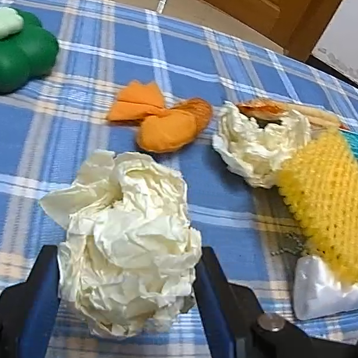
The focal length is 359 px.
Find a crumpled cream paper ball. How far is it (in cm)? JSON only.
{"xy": [130, 239], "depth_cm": 10.1}
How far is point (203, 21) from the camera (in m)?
1.76
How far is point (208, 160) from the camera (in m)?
0.24
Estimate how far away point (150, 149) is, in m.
0.22
